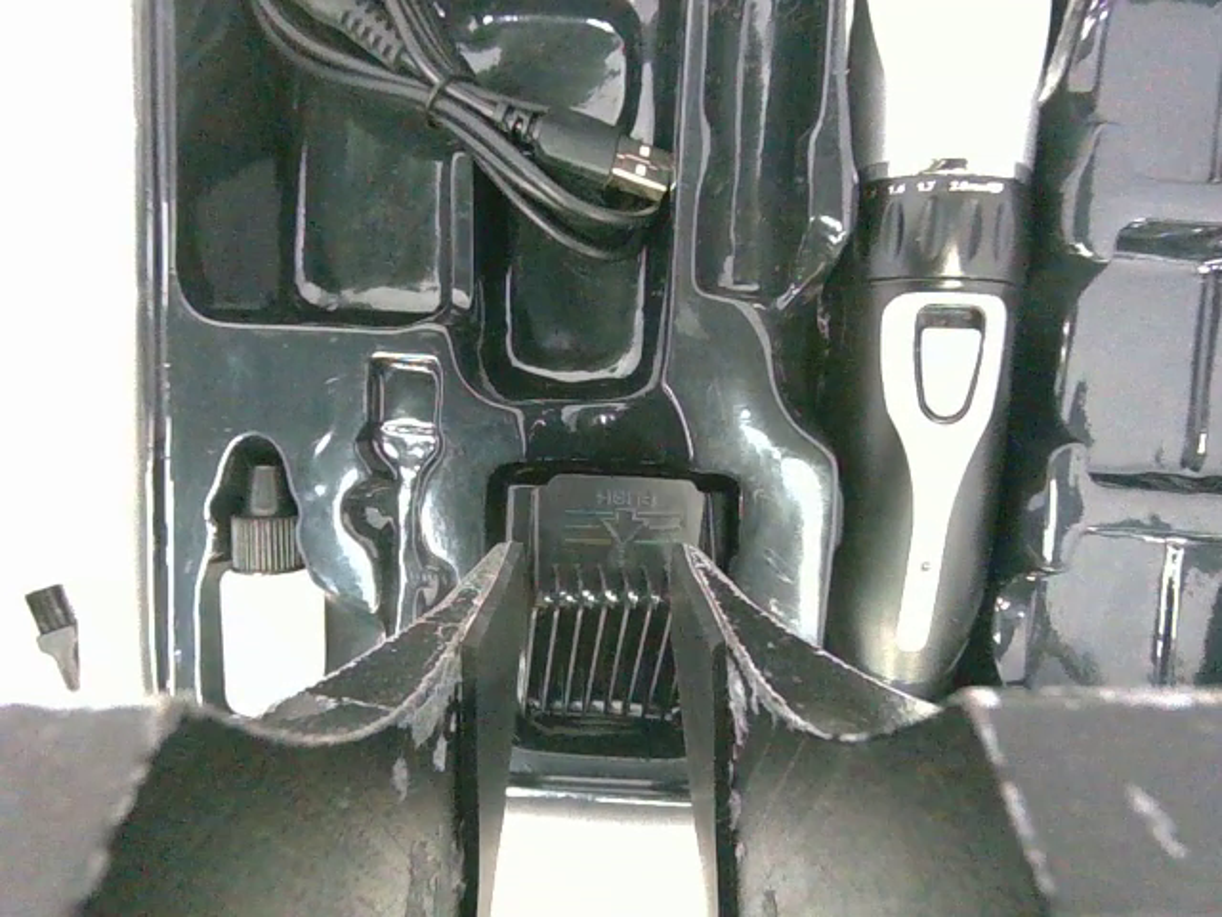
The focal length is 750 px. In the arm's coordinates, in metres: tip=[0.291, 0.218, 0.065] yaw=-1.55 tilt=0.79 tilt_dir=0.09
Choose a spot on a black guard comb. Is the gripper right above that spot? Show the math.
Black guard comb: at (598, 522)
Spot straight below the gripper: (600, 557)
Offset right in the picture ≈ -0.001 m
Offset up in the picture ≈ 0.007 m
Picture right, in the arm's axes = (cos(yaw), sin(yaw)) = (cos(-1.55), sin(-1.55)) = (0.021, -1.000)
Picture up, in the arm's axes = (-sin(yaw), cos(yaw)) = (1.000, 0.021)
Move = offset right * picture right + offset up * picture up = -0.001 * (0.021, -1.000) + 0.007 * (1.000, 0.021) = (0.007, 0.001) m
Target = tip + move = (0.291, 0.218) + (0.007, 0.001) = (0.298, 0.219) m
Length of the move = sqrt(0.007^2 + 0.001^2) = 0.007 m
Lined up (within 0.02 m)? 0.007 < 0.02, so yes
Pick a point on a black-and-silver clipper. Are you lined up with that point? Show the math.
Black-and-silver clipper: at (934, 478)
Spot straight below the gripper: (600, 557)
Offset right in the picture ≈ 0.067 m
Offset up in the picture ≈ 0.017 m
Picture right, in the arm's axes = (cos(yaw), sin(yaw)) = (cos(-1.55), sin(-1.55)) = (0.021, -1.000)
Picture up, in the arm's axes = (-sin(yaw), cos(yaw)) = (1.000, 0.021)
Move = offset right * picture right + offset up * picture up = 0.067 * (0.021, -1.000) + 0.017 * (1.000, 0.021) = (0.018, -0.067) m
Target = tip + move = (0.291, 0.218) + (0.018, -0.067) = (0.309, 0.151) m
Length of the move = sqrt(0.018^2 + (-0.067)^2) = 0.069 m
Lined up (within 0.02 m)? 0.069 >= 0.02, so no
